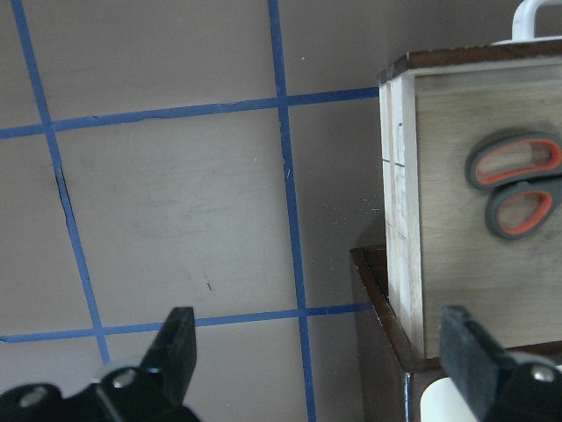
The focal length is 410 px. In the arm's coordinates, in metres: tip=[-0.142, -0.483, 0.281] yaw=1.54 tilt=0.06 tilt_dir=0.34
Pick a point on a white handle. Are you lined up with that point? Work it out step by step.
White handle: at (523, 18)
Going straight down, the gripper lands at: (298, 176)
Gap right in the image ≈ 0.140 m
Gap up in the image ≈ 0.125 m
Image right, in the arm's axes = (cos(yaw), sin(yaw)) = (cos(1.54), sin(1.54)) = (0.031, 1.000)
Image up, in the arm's axes = (-sin(yaw), cos(yaw)) = (-1.000, 0.031)
Move = gap right × image right + gap up × image up = 0.140 × (0.031, 1.000) + 0.125 × (-1.000, 0.031) = (-0.121, 0.144) m
New position = tip + move = (-0.142, -0.483) + (-0.121, 0.144) = (-0.263, -0.339) m
Length of the move = √((-0.121)² + 0.144²) = 0.188 m
Lined up (within 0.02 m)? 0.188 ≥ 0.02, so no
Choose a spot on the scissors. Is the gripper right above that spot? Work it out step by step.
Scissors: at (520, 166)
Going straight down, the gripper lands at: (298, 176)
Gap right in the image ≈ 0.166 m
Gap up in the image ≈ 0.025 m
Image right, in the arm's axes = (cos(yaw), sin(yaw)) = (cos(1.54), sin(1.54)) = (0.031, 1.000)
Image up, in the arm's axes = (-sin(yaw), cos(yaw)) = (-1.000, 0.031)
Move = gap right × image right + gap up × image up = 0.166 × (0.031, 1.000) + 0.025 × (-1.000, 0.031) = (-0.020, 0.167) m
New position = tip + move = (-0.142, -0.483) + (-0.020, 0.167) = (-0.162, -0.316) m
Length of the move = √((-0.020)² + 0.167²) = 0.168 m
Lined up (within 0.02 m)? 0.168 ≥ 0.02, so no
